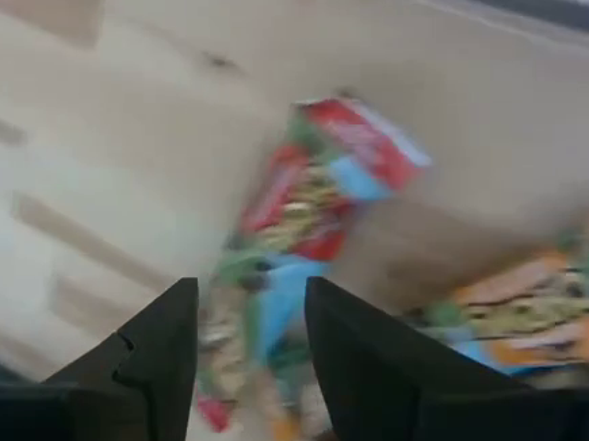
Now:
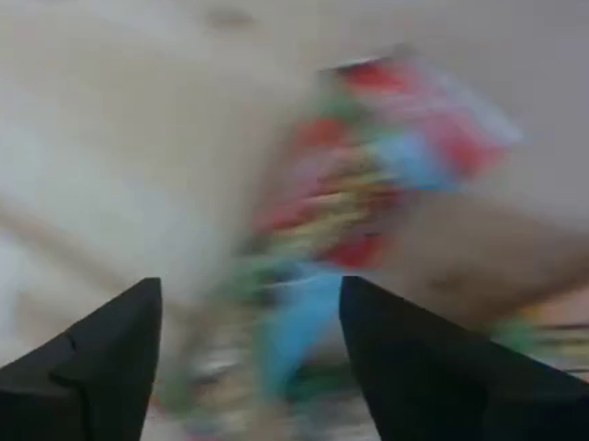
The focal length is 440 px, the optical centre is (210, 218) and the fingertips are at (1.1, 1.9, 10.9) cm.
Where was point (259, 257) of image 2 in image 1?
[245, 251]
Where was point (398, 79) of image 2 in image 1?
[343, 116]
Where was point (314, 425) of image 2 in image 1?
[292, 387]
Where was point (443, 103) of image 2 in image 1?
[375, 136]
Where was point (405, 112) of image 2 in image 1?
[347, 142]
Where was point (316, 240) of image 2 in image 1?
[287, 236]
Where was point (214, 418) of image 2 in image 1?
[215, 381]
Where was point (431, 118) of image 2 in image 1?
[365, 147]
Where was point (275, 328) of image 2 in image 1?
[259, 308]
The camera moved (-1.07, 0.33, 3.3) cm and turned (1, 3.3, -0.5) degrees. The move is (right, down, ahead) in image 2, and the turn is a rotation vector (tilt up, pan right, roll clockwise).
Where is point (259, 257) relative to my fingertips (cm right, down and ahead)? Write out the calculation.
Same point in image 1: (245, 251)
Lens distortion: small
Without the rotation = (245, 251) rotated by (-1, -3.3, 0.5) degrees = (219, 259)
Disparity in x = 219 - 259 = -40 px
Pixels from centre = 219 - 210 = 9 px
Depth = (focal length × move right - pixels from centre × move ahead) / disparity = (440 × (-1.07) - 9 × 3.3) / (-40) = (-470.8 - 29.7) / (-40) = -500.5 / (-40) = 12.5 cm
Right of the camera = (x - centre x) × depth / focal length = (259 - 210) × 12.5 / 440 = 1.4 cm
Down from the camera = (y - centre y) × depth / focal length = (257 - 218) × 12.5 / 440 = 1.1 cm
Offset = (right, down, depth) - fingertips = (1.4, 1.1, 12.5) - (1.1, 1.9, 10.9) = (0.3, -0.8, 1.6) cm
Between the fingers? no
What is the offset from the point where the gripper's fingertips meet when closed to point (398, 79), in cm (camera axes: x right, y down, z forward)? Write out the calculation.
Same point in image 1: (343, 116)
Lens distortion: small
Without the rotation = (343, 116) rotated by (-1, -3.3, 0.5) degrees = (316, 127)
Disparity in x = 316 - 398 = -82 px
Pixels from centre = 316 - 210 = 106 px
Depth = (focal length × move right - pixels from centre × move ahead) / disparity = (440 × (-1.07) - 106 × 3.3) / (-82) = (-470.8 - 349.8) / (-82) = -820.6 / (-82) = 10.0 cm
Right of the camera = (x - centre x) × depth / focal length = (398 - 210) × 10.0 / 440 = 4.3 cm
Down from the camera = (y - centre y) × depth / focal length = (79 - 218) × 10.0 / 440 = -3.2 cm
Offset = (right, down, depth) - fingertips = (4.3, -3.2, 10.0) - (1.1, 1.9, 10.9) = (3.2, -5.1, -0.9) cm
Between the fingers? no
